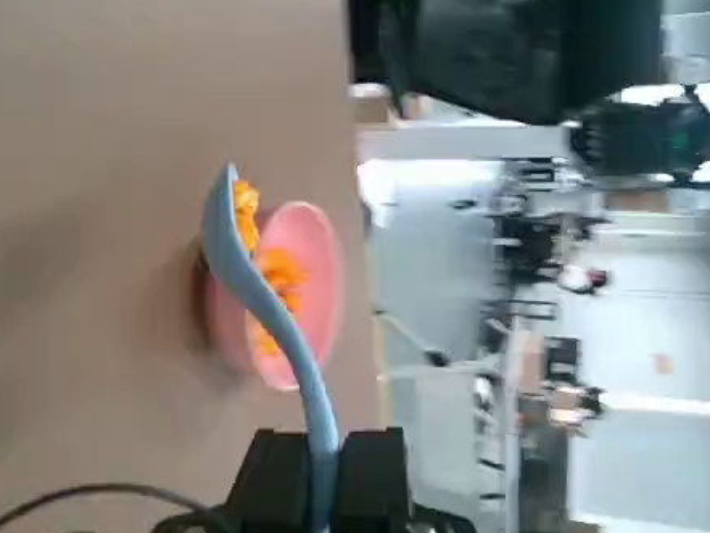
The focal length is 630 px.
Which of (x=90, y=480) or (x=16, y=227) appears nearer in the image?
(x=16, y=227)

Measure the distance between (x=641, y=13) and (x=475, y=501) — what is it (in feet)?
8.01

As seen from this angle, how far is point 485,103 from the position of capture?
131.8 cm

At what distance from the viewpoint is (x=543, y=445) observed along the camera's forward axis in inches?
105.98

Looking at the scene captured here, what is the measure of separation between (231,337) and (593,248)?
8930 millimetres

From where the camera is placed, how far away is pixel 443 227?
4754 mm

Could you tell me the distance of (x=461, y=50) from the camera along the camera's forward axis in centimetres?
135.9

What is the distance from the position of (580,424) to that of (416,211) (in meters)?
2.65

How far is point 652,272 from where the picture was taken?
8.03 m

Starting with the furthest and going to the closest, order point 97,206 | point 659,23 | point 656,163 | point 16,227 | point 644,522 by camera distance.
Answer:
point 644,522 > point 656,163 > point 659,23 > point 97,206 > point 16,227

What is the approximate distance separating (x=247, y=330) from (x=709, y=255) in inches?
356.15

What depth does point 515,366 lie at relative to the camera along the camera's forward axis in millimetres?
2562

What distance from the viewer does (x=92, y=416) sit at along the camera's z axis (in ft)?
1.12

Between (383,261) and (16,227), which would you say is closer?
(16,227)

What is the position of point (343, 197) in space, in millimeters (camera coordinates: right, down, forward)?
(-12, -75, 673)

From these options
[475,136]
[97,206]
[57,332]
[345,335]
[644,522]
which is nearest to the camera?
[57,332]

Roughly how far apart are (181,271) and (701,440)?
21.636 ft

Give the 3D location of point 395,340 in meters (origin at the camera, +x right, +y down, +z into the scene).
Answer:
(0.229, 0.418, 3.528)

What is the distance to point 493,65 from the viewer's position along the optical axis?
1.34 metres

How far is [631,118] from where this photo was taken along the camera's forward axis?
6.524ft

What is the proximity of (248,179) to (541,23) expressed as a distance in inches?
43.21

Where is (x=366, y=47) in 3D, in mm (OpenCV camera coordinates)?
(21, -408, 1156)

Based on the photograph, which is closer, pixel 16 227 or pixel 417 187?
pixel 16 227
